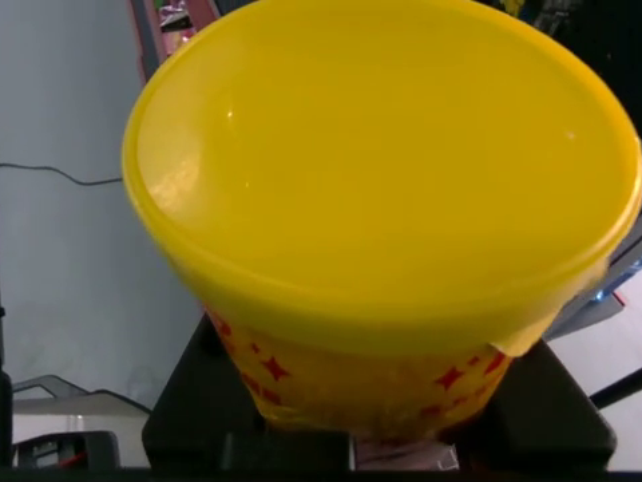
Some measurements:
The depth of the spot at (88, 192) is 1.41 m.
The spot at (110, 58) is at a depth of 1.74 m.
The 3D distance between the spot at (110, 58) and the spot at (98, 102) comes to 0.26 m.
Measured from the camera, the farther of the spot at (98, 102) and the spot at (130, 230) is the spot at (98, 102).
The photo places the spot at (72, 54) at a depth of 1.73 m.
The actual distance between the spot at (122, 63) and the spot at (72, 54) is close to 0.21 m.
